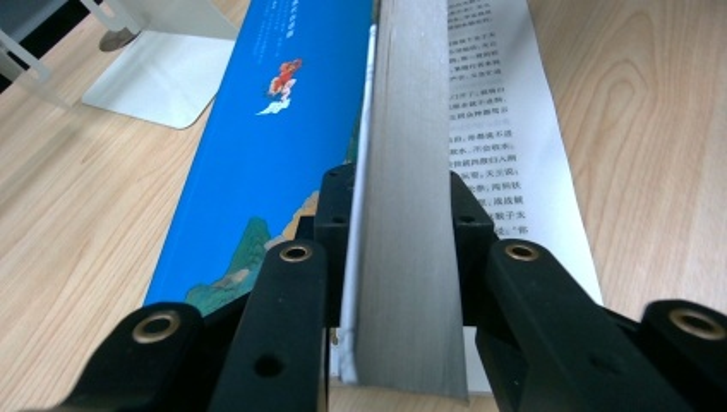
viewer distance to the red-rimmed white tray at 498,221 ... Red-rimmed white tray not found.
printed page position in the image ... 504,129
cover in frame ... Y.
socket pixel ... Socket not found.
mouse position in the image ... No mouse in this image.
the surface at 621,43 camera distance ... 18.8cm.
